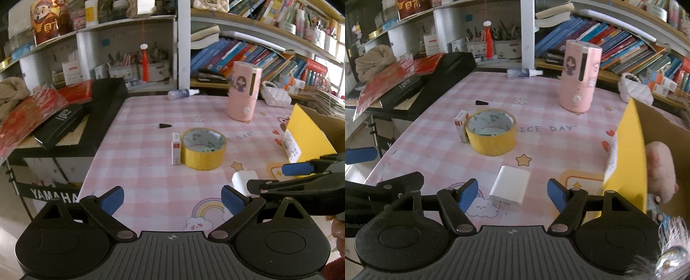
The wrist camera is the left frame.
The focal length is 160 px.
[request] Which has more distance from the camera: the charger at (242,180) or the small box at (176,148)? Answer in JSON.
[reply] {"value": "small box"}
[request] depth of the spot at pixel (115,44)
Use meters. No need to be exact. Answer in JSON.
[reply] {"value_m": 0.67}
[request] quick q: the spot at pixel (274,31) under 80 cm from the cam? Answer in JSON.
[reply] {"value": true}
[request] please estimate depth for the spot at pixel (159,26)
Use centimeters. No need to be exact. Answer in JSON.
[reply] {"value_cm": 61}
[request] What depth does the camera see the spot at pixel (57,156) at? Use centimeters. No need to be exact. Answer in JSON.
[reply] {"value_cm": 35}
